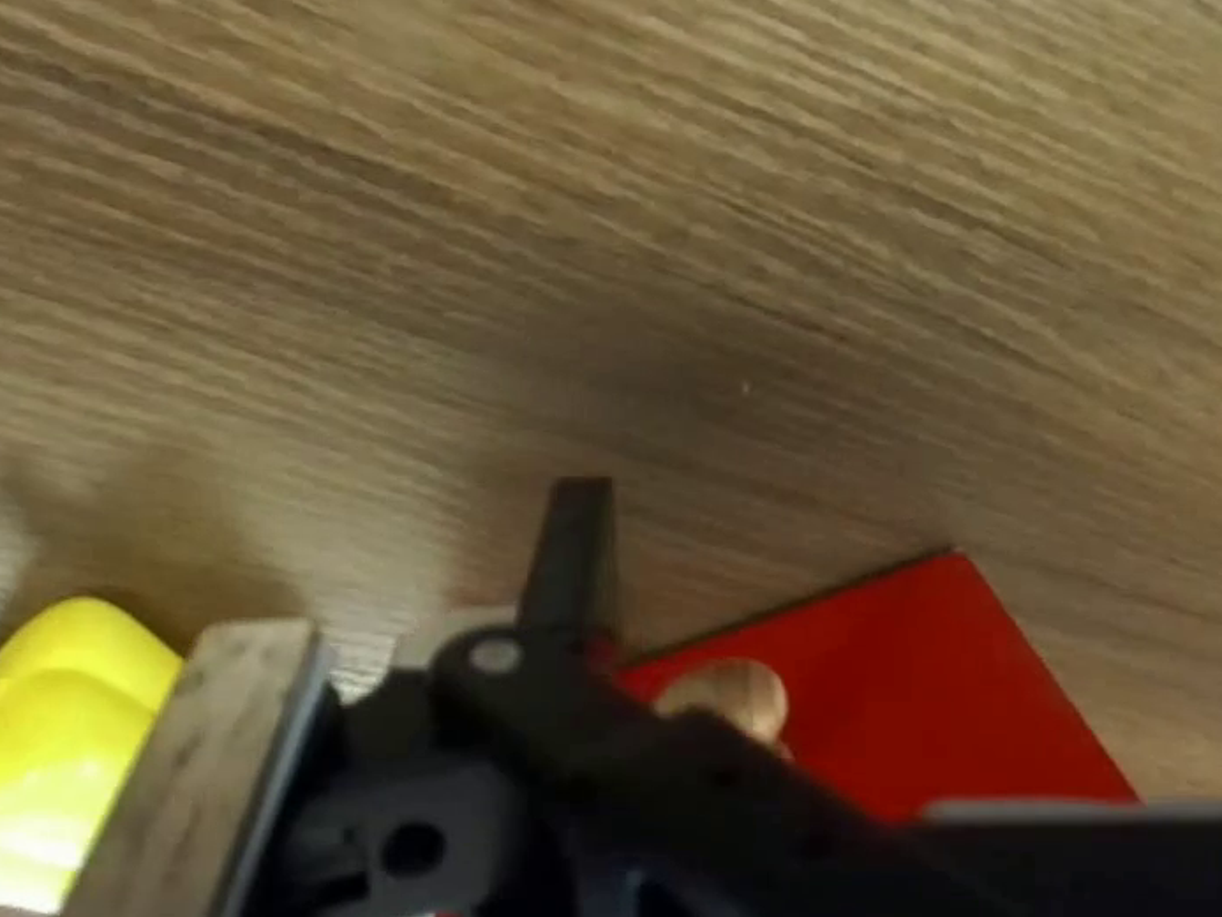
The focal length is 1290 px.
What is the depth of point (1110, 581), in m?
0.286
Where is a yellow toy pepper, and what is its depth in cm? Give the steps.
Position in the image: (43, 727)
Edge pixels: (35, 616), (38, 911)
Apparent size = √((38 - 35)² + (911 - 616)²) = 295 px
Actual size ≈ 5.0 cm
Distance from the camera = focal length · actual size / apparent size = 1290 · 5.0 / 295 = 21.9 cm
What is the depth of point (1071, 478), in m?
0.273
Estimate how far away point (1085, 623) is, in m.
0.290
